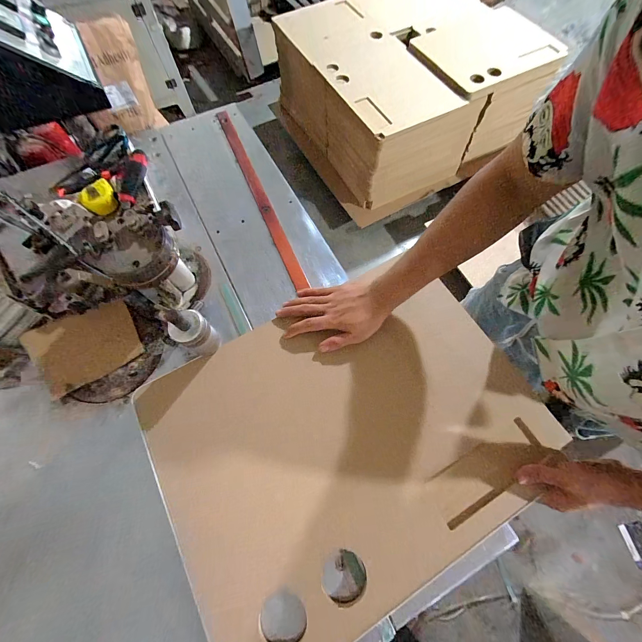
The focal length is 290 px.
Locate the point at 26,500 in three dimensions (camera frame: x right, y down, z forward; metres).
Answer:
(-0.465, 0.284, 0.455)

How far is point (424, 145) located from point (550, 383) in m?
1.310

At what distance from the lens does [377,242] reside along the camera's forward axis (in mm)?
1692

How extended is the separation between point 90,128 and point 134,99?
1048mm

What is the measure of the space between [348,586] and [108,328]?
1.924 feet

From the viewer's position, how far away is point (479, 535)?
0.423 m

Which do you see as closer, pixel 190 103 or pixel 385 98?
pixel 385 98

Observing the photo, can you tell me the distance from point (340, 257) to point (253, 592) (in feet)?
4.784

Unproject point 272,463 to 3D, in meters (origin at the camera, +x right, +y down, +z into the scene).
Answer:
(-0.079, 0.230, 0.467)

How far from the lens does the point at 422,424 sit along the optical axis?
48.6 cm

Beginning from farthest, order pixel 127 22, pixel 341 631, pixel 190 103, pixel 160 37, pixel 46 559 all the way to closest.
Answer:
pixel 190 103 > pixel 160 37 > pixel 127 22 > pixel 46 559 > pixel 341 631

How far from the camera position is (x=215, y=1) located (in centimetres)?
151.4

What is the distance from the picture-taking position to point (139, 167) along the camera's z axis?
0.623 metres

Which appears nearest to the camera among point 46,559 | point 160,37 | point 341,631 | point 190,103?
point 341,631

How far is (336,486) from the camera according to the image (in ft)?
1.490

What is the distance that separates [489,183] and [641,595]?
159.9 centimetres

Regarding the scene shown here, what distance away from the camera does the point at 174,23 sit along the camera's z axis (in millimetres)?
1876

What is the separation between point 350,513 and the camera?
439 mm

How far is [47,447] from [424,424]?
24.74 inches

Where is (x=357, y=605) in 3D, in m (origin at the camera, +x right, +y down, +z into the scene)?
(0.050, 0.386, 0.392)

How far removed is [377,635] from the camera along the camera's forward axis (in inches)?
15.35

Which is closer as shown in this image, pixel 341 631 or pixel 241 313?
pixel 341 631
